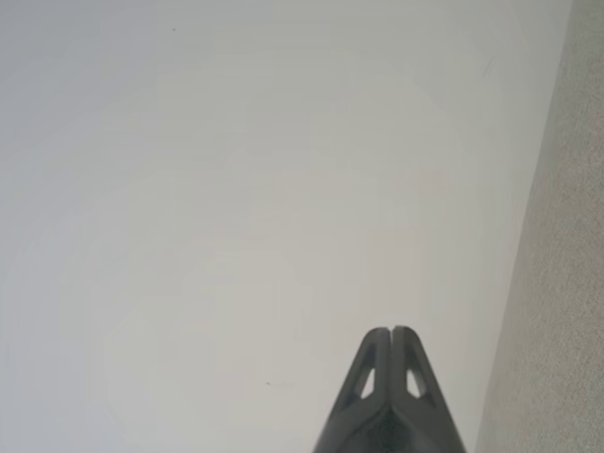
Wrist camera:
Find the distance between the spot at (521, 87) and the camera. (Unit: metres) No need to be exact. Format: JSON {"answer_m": 0.49}
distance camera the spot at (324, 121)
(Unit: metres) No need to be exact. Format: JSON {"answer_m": 0.54}
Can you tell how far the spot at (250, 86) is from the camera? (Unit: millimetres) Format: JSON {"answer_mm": 533}
